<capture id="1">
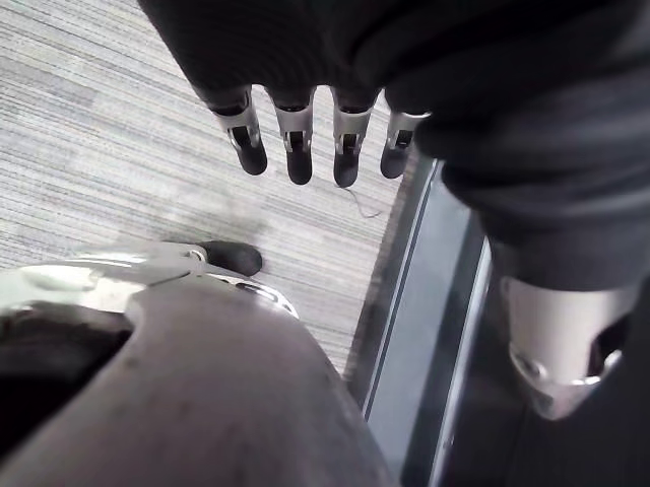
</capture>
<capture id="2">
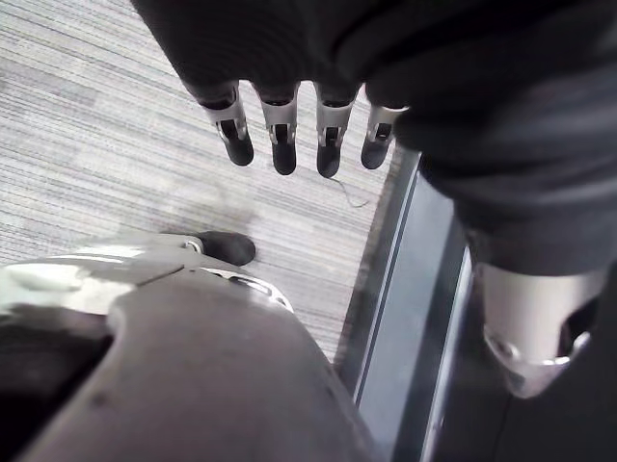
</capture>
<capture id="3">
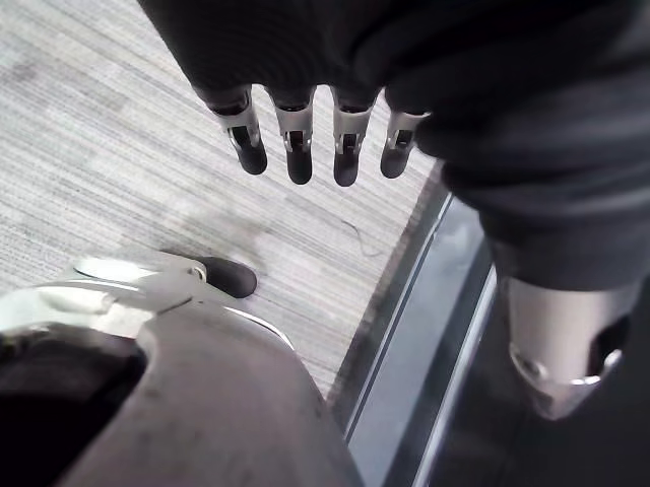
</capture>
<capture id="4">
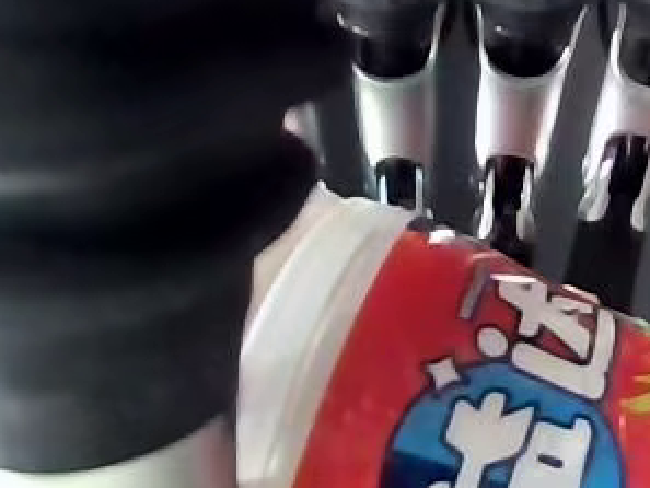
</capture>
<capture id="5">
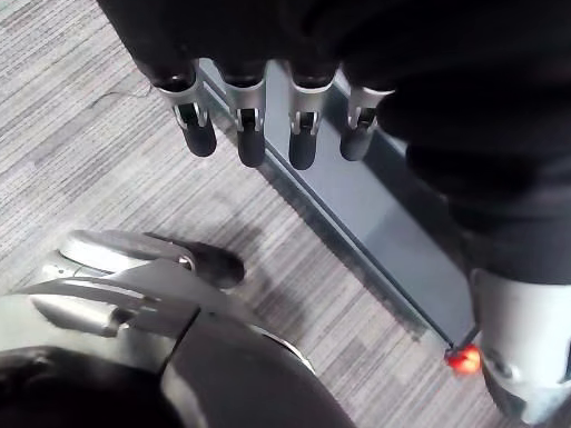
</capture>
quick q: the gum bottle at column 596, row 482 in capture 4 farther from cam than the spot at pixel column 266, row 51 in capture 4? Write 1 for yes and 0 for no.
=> 1
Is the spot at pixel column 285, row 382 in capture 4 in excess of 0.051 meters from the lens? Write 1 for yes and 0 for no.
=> 1
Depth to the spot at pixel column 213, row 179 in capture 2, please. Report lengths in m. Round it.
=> 0.54 meters
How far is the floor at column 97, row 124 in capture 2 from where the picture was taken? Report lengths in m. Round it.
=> 0.50 meters
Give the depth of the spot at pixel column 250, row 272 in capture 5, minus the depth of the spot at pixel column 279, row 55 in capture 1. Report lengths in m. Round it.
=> 0.47 meters
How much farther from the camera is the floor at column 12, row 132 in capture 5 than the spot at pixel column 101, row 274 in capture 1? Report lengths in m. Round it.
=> 0.38 meters
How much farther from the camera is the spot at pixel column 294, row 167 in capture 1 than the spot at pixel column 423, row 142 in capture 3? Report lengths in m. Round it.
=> 0.12 meters
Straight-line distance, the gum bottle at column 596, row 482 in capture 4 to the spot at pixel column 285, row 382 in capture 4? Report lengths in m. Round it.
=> 0.05 meters
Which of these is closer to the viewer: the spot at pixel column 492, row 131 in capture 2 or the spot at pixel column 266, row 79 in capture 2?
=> the spot at pixel column 492, row 131 in capture 2
